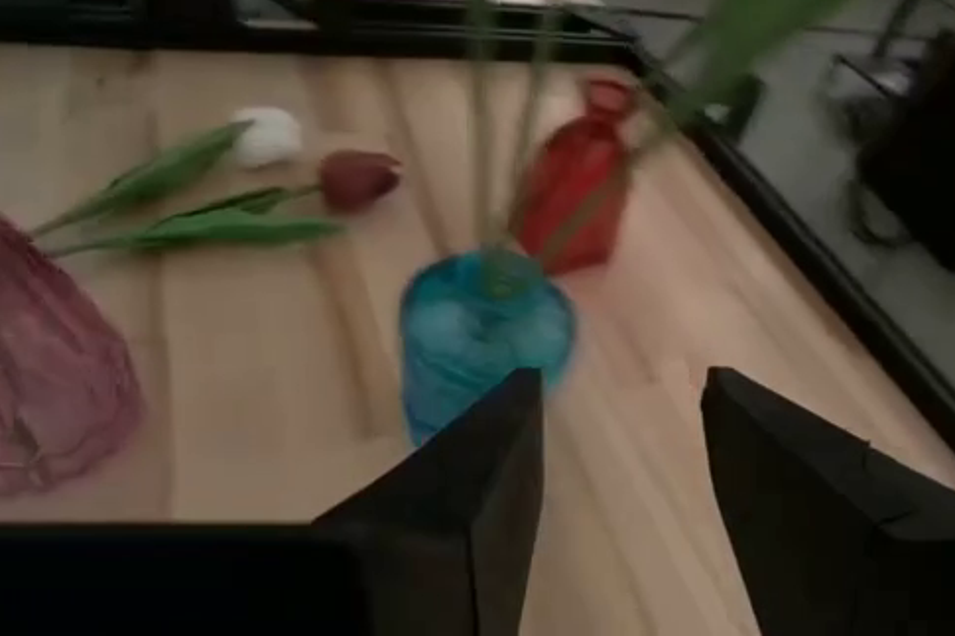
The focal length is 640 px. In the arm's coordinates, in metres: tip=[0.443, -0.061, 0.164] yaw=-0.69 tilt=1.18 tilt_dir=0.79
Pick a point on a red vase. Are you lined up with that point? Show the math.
Red vase: pixel (573, 193)
Spot straight below the gripper: below the picture
Error right in the picture ≈ 0.017 m
Error up in the picture ≈ 0.221 m
Picture right, in the arm's axes = (cos(yaw), sin(yaw)) = (cos(-0.69), sin(-0.69)) = (0.771, -0.637)
Picture up, in the arm's axes = (-sin(yaw), cos(yaw)) = (0.637, 0.771)
Move = error right × picture right + error up × picture up = 0.017 × (0.771, -0.637) + 0.221 × (0.637, 0.771) = (0.154, 0.160) m
Goal = tip + move = (0.443, -0.061) + (0.154, 0.160) = (0.597, 0.099) m
Length of the move = √(0.154² + 0.160²) = 0.222 m
Lined up (within 0.02 m)? 0.222 ≥ 0.02, so no
